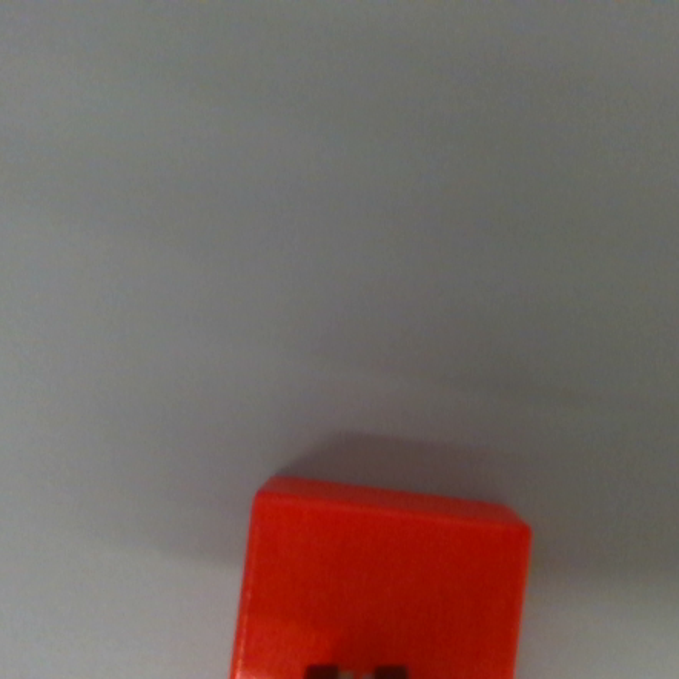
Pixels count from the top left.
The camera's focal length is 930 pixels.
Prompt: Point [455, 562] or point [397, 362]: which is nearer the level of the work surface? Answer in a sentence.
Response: The one that's lower is point [397, 362].

